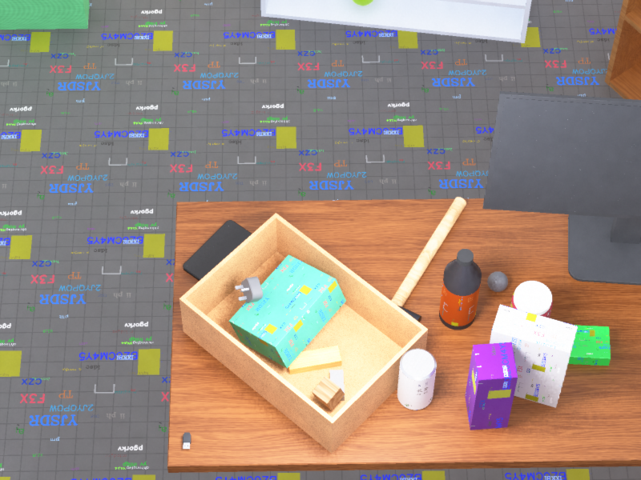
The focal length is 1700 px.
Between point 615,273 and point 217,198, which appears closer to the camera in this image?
point 615,273

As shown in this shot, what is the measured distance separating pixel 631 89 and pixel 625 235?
1.358 meters

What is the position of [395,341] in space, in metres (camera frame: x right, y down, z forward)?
(0.141, 0.191, 3.219)

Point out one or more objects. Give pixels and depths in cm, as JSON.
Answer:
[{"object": "box", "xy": [590, 346], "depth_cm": 319.3}]

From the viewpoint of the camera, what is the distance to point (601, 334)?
3207 mm

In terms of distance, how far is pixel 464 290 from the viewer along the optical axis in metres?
3.124

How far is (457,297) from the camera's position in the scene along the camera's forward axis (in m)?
3.145

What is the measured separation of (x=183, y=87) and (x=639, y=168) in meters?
1.796

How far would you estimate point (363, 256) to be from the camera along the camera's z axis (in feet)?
10.940

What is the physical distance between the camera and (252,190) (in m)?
4.426

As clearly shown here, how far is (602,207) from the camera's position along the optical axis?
10.598 feet

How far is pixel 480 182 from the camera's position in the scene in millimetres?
4445

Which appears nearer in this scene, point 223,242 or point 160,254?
point 223,242

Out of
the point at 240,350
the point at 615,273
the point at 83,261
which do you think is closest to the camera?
the point at 240,350

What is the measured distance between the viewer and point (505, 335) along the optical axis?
3003 mm

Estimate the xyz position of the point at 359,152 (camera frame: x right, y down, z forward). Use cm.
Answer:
(10.2, -23.1, 449.5)

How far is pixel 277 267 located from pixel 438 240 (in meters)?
0.335

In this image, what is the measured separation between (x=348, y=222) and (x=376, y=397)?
1.389ft
